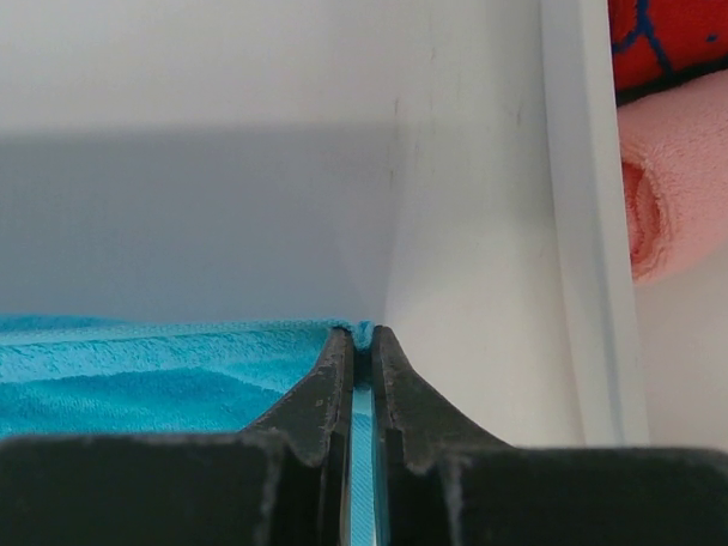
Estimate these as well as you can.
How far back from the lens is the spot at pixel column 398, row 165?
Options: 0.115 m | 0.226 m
0.226 m
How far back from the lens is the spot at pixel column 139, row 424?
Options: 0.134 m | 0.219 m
0.219 m
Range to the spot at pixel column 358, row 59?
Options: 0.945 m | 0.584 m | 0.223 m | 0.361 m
0.223 m
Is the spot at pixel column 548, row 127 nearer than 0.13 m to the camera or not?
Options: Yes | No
No
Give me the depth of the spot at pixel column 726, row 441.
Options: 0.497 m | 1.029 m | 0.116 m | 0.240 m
0.240 m
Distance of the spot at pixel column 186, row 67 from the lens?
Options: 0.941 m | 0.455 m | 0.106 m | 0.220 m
0.220 m
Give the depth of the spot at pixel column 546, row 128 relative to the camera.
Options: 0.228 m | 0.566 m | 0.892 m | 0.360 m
0.228 m
